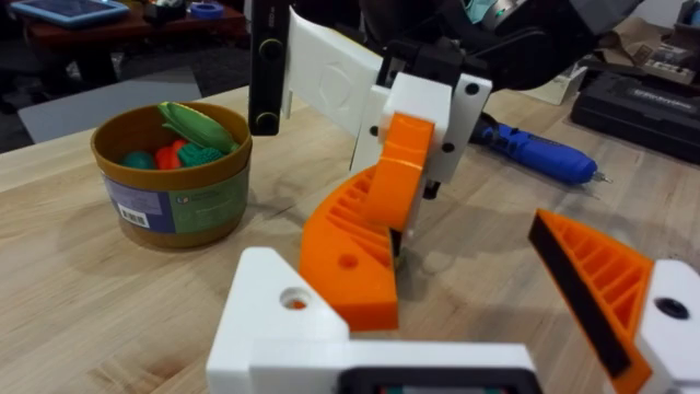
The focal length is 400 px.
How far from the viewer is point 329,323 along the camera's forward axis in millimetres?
81

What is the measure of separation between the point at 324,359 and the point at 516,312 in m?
0.33

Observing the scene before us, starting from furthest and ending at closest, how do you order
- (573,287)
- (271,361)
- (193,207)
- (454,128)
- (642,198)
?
(642,198) > (193,207) > (454,128) > (573,287) > (271,361)

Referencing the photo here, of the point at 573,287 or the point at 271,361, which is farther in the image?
the point at 573,287

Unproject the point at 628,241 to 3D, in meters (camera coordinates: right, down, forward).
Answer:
(0.317, 0.045, 0.449)

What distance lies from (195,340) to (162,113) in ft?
0.73

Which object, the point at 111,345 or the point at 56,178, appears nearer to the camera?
the point at 111,345

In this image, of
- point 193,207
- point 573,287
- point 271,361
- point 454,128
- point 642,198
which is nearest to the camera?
point 271,361

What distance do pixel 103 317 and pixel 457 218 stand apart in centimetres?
35.8

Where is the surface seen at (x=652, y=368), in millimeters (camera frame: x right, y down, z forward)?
(63, 35, 83)

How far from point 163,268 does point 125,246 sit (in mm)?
50

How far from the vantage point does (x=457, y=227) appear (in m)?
0.45

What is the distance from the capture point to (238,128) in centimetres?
38.8

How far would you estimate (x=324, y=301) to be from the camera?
0.312 feet

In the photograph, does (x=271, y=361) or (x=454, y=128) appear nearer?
(x=271, y=361)

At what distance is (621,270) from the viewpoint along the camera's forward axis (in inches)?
4.28

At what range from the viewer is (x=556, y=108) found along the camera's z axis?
747 mm

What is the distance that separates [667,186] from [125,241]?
679 millimetres

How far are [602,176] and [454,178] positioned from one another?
21.6 centimetres

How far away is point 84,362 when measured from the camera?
28.5 cm

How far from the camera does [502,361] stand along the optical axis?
7.0cm

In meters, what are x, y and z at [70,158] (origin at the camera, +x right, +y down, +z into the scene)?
(-0.336, -0.052, 0.483)

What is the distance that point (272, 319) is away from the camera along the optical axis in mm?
81
